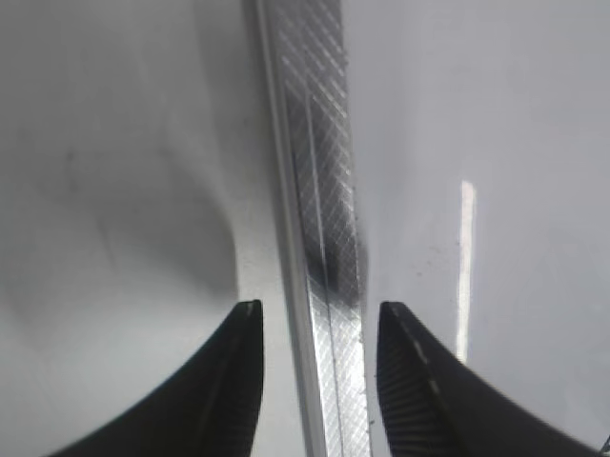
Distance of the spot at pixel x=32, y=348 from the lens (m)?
I'd say 0.120 m.
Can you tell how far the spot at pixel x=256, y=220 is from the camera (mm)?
It's about 127 mm away.
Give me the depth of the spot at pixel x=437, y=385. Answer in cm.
Approximately 8.1 cm.
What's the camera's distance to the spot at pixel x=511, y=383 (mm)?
The depth is 178 mm.
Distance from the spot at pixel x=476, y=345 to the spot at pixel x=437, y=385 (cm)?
About 9.3 cm.
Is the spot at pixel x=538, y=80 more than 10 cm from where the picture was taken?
Yes.
